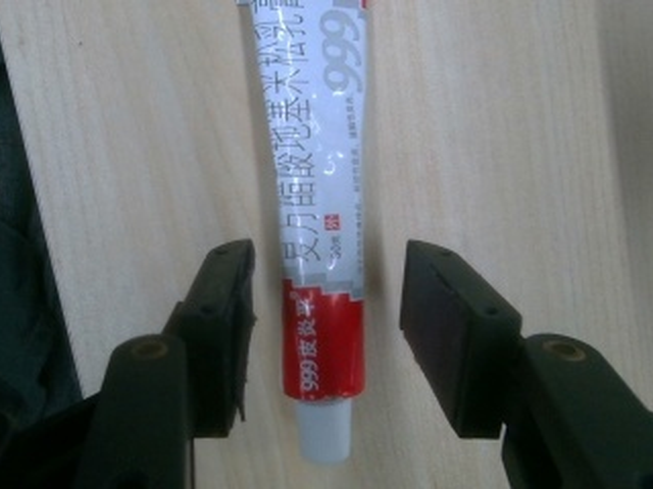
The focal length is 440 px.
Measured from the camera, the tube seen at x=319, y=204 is 10.5 centimetres away.
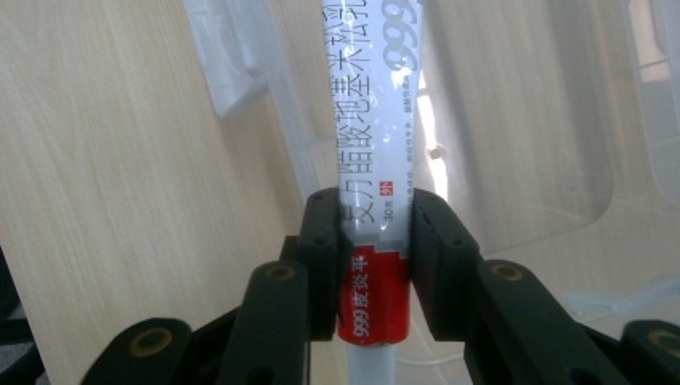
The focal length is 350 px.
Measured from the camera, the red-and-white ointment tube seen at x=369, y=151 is 7.9 centimetres away.
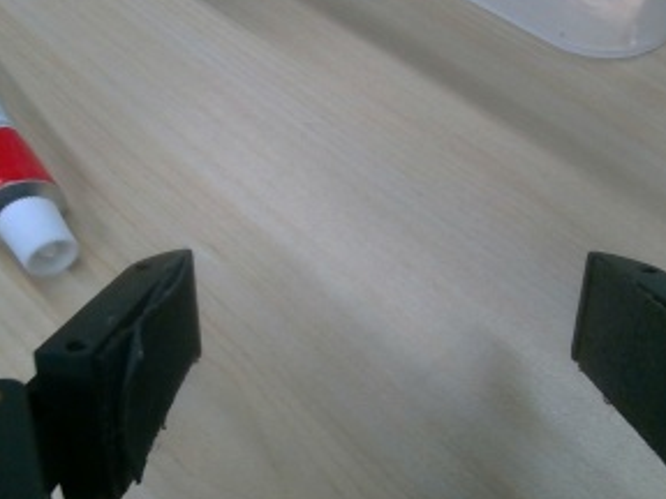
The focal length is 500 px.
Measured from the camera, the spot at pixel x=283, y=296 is 13.2 centimetres away.
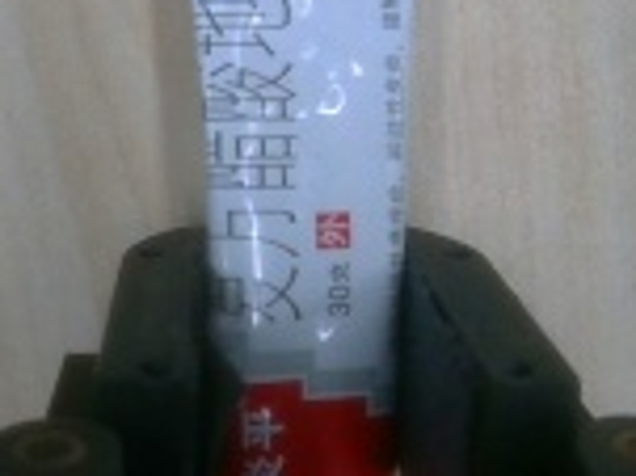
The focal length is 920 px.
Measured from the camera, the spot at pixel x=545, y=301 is 11.8 centimetres away.
